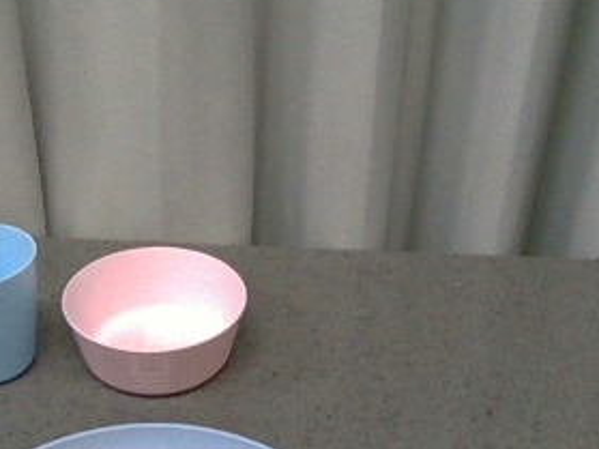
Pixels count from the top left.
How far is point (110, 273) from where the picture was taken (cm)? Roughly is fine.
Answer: 60
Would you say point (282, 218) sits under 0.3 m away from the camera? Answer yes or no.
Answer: no
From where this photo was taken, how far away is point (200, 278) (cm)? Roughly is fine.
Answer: 61
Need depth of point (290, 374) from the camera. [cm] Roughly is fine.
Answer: 56
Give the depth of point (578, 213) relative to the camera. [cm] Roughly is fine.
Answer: 73
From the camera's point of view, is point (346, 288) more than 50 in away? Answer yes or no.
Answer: no
